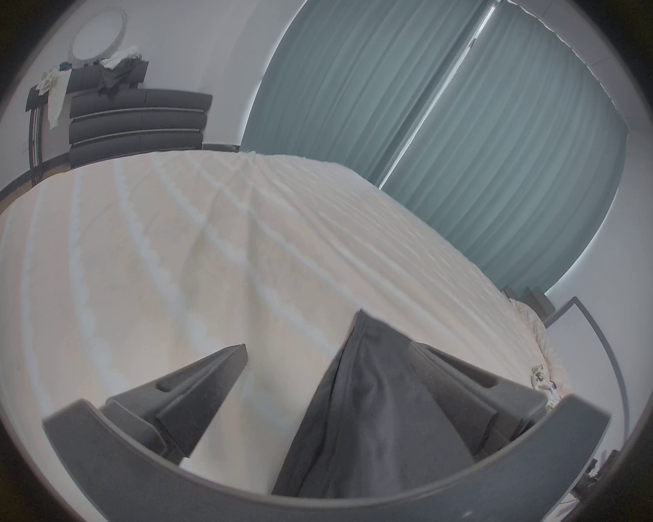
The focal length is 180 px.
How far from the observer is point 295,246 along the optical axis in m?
0.236

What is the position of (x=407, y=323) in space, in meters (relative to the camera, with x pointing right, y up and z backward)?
(0.114, -0.088, -0.225)

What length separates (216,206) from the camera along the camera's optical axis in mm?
219

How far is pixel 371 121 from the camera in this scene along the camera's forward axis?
109.2 cm

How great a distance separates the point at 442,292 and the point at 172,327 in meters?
0.457

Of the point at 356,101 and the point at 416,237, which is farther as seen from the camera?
the point at 356,101

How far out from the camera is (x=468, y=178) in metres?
0.961

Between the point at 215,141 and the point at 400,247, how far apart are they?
2.027 metres

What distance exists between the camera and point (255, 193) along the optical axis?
0.292m

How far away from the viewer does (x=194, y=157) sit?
0.962 ft

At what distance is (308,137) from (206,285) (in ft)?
5.389

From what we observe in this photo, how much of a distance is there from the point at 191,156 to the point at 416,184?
52.59 inches

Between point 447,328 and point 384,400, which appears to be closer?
point 384,400

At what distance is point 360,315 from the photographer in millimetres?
196

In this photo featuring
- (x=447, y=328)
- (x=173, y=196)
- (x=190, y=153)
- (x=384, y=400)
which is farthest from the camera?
(x=190, y=153)

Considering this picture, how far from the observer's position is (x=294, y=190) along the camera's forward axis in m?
0.381

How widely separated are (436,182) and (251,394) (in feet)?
4.788

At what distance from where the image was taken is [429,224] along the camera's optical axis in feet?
4.031

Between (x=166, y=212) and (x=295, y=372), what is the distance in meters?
0.231

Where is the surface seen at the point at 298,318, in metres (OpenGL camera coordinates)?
(-0.026, -0.055, -0.161)

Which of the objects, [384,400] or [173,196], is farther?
[173,196]

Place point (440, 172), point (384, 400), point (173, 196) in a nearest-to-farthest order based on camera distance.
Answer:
point (384, 400) → point (173, 196) → point (440, 172)

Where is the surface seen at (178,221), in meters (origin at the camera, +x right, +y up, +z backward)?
(-0.175, 0.047, -0.169)
